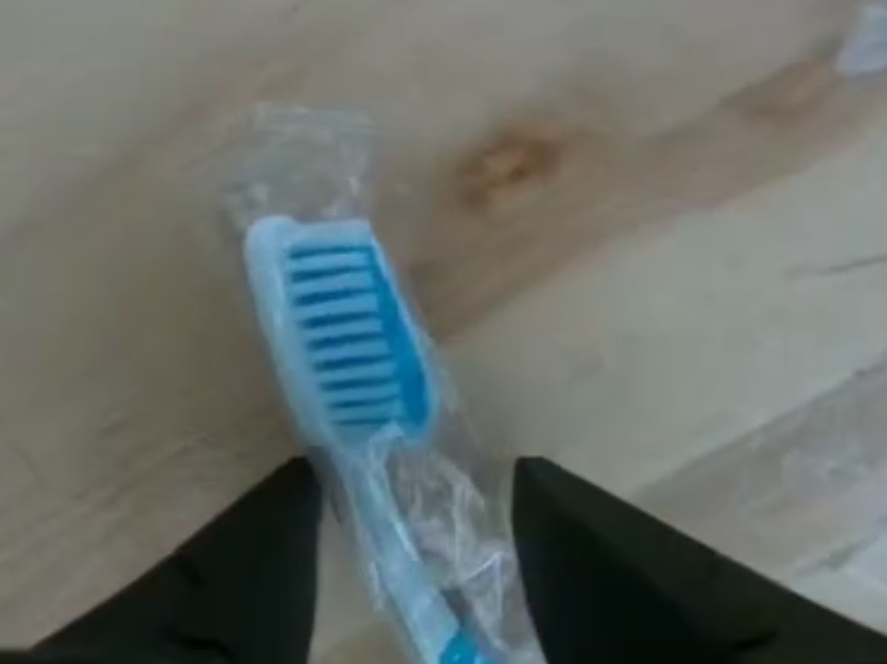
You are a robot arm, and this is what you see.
<question>My fingers vs the blue-bristled toothbrush: how far apart, left to right?</question>
<answer>Left 10 mm</answer>
<question>Where is the blue-bristled toothbrush vertically relative to where my hand is pointing, in the wrist camera image?</question>
<answer>Up 26 mm</answer>
